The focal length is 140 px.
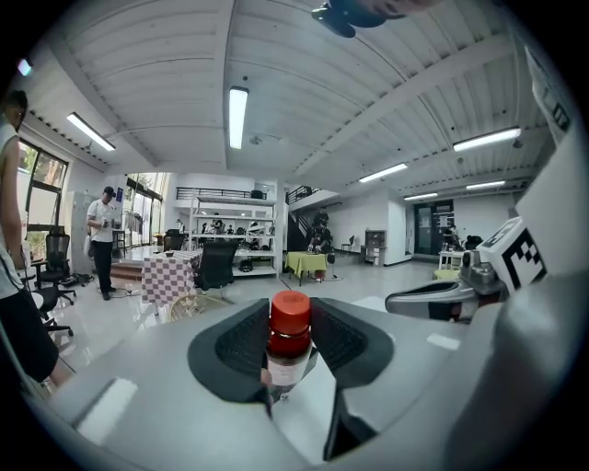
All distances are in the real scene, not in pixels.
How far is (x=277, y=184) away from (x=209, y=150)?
194.6cm

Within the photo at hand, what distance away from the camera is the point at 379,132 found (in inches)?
75.54

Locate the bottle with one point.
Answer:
[288,342]

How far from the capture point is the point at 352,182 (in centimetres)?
439.2

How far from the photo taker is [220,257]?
1657 millimetres

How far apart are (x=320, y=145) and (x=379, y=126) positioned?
3.919 ft

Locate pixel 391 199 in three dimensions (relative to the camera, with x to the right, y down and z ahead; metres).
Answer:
(3.772, -1.263, 4.479)

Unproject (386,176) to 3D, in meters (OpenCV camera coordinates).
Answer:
(2.927, -1.730, 3.578)

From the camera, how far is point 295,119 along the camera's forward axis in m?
1.873

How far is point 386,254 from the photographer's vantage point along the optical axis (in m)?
4.441

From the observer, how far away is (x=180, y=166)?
286.0cm

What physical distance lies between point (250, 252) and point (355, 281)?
273.0 centimetres

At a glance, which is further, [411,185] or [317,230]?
[411,185]

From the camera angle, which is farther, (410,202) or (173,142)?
(410,202)

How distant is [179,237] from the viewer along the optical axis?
2.817 m

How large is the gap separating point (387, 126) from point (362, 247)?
4435 millimetres

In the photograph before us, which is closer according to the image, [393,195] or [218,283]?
[218,283]

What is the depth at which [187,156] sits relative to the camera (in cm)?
269.2
